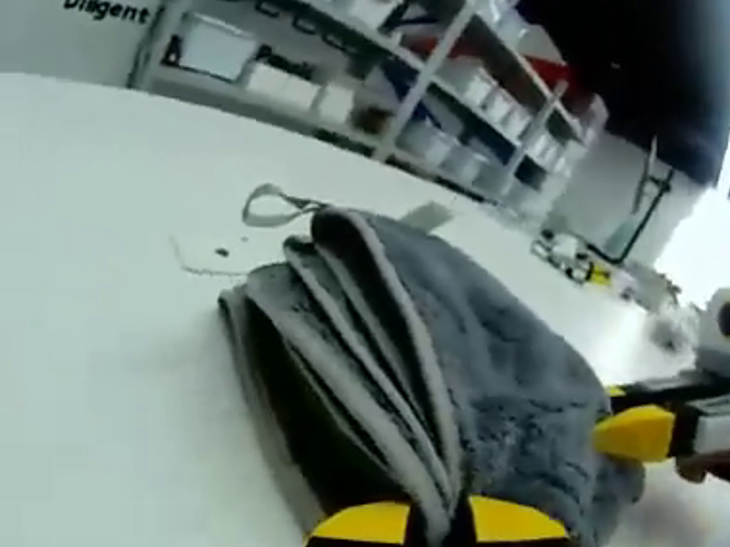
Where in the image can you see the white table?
(22,338)

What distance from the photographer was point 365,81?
2927mm

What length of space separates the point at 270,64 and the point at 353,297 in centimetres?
274.6

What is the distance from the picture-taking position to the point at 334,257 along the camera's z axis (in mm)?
150

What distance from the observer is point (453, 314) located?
0.528 ft

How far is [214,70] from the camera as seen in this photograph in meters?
1.890

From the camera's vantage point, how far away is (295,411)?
152 mm

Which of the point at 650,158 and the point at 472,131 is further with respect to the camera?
the point at 472,131

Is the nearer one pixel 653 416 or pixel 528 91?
pixel 653 416

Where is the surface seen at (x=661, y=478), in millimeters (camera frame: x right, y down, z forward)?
(262, 181, 260)

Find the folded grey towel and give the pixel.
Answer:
(426, 370)

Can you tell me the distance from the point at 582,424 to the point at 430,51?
11.231 ft

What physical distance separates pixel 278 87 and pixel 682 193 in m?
5.682

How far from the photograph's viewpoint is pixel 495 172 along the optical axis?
12.841 ft

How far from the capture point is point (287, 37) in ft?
7.717

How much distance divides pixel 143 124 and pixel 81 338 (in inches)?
16.84

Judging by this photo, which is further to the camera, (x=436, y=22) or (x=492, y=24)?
(x=436, y=22)

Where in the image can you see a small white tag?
[210, 257]

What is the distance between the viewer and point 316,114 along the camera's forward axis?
2462 millimetres

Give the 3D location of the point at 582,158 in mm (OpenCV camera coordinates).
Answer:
(3049, -1743, 5141)
